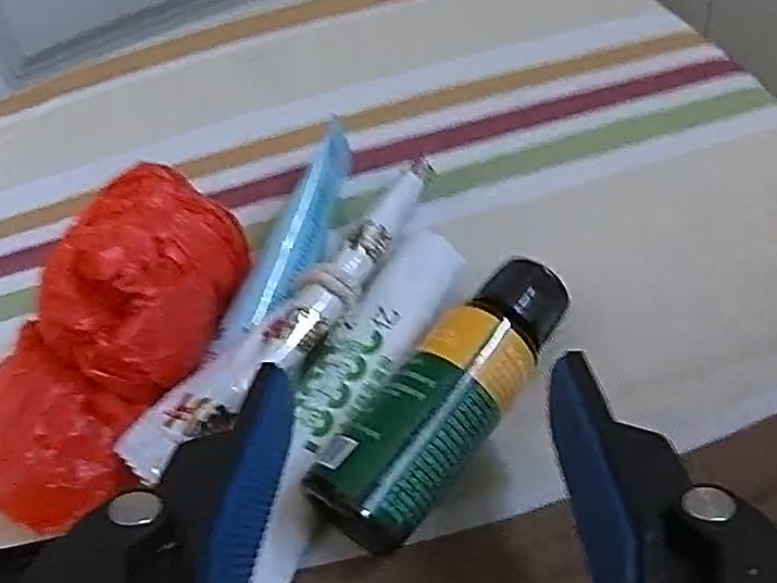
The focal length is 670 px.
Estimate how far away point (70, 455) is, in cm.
12.0
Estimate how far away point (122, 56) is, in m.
0.282
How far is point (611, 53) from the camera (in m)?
0.231
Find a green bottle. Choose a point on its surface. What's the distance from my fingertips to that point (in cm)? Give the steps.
Where the fingertips would meet: at (417, 387), depth: about 13.1 cm
Green bottle: at (376, 476), depth: about 11.2 cm
Ahead = object depth - fingertip depth = 11.2 - 13.1 = -1.9 cm
Right of the fingertips: about -0.7 cm
Down from the fingertips: about 1.2 cm
Straight-line distance = sqrt(ahead^2 + right^2 + down^2) = sqrt((-1.9)^2 + (-0.7)^2 + 1.2^2) = 2.4 cm
